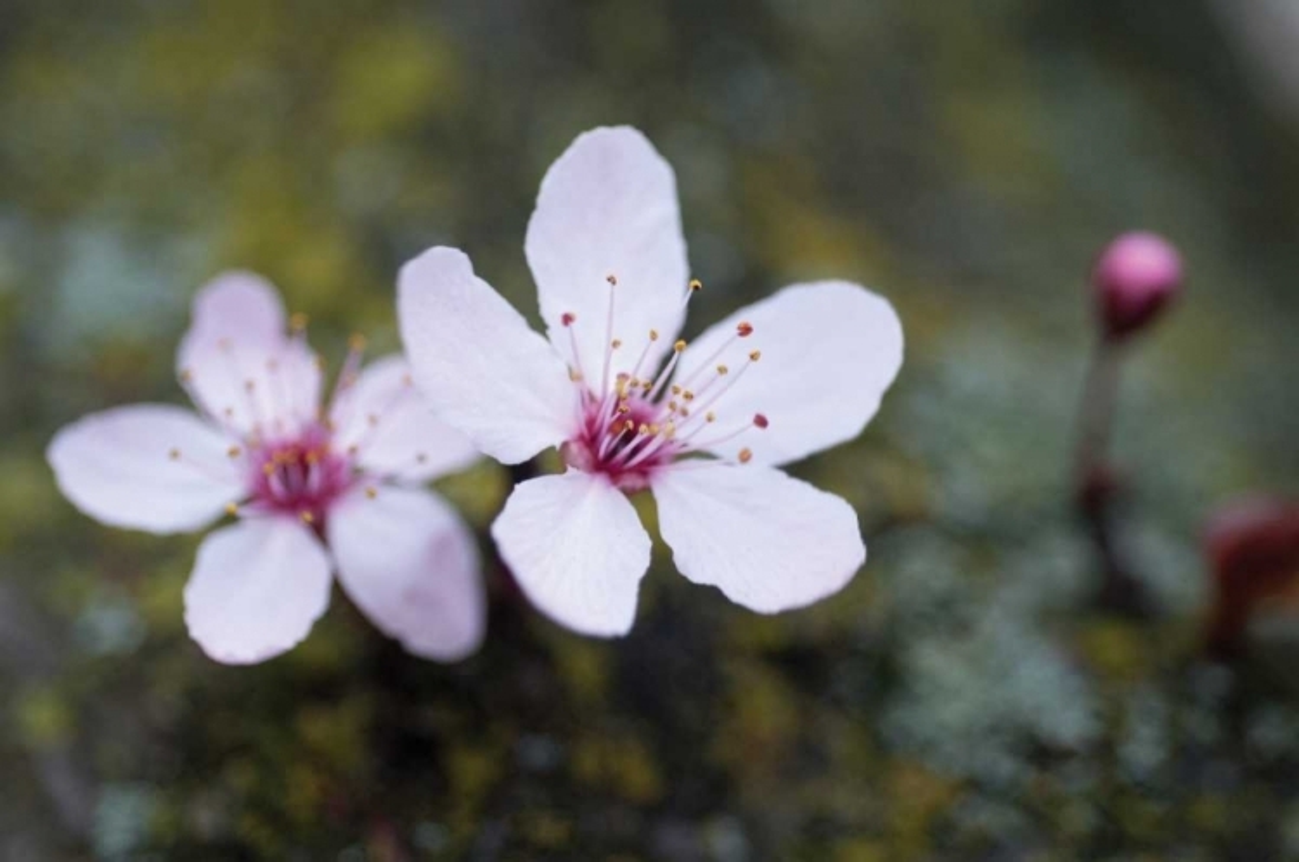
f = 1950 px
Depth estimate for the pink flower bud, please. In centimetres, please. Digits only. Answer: 10.1
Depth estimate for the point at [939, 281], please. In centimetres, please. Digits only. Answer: 12.9
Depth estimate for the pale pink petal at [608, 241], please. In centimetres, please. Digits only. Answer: 8.9
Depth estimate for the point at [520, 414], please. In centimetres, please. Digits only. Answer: 8.5
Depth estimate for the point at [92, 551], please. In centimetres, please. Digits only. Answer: 10.3
